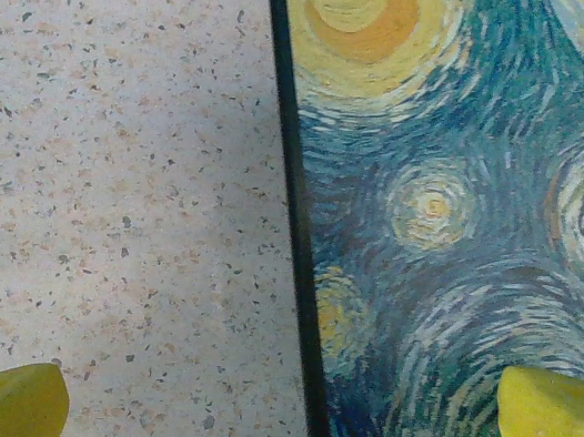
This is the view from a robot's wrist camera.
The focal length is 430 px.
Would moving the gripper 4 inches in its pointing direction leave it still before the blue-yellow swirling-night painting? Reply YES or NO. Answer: NO
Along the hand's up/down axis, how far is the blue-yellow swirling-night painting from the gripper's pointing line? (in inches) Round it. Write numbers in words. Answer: up two inches
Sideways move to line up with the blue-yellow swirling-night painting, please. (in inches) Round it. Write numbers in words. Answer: right two inches
